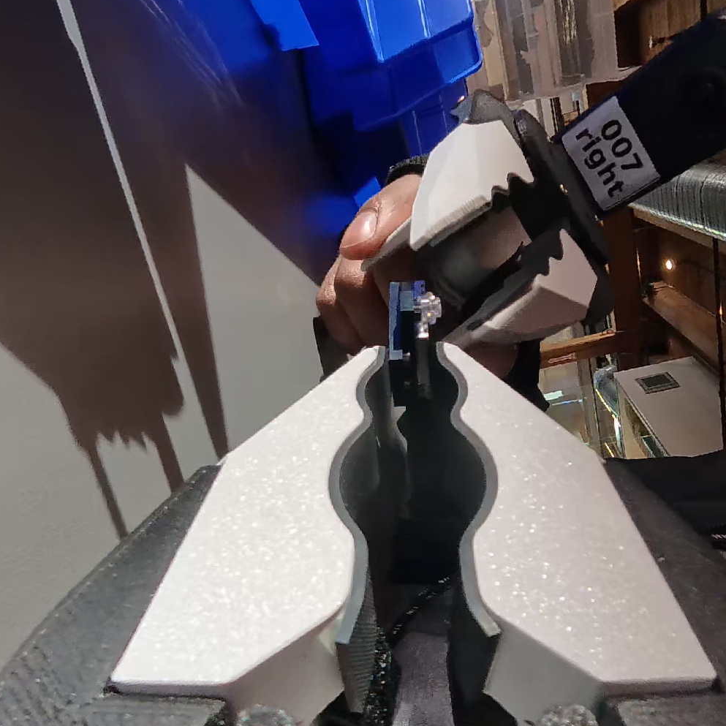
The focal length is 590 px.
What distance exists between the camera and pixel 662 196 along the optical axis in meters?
4.431

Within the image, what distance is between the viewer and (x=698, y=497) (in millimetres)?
291

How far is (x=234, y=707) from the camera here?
6.2cm

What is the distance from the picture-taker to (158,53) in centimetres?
18.9

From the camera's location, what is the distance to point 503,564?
7.4 centimetres

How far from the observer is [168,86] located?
190 mm

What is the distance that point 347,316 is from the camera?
26.3 centimetres

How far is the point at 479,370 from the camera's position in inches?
4.67

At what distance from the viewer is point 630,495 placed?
0.083 meters
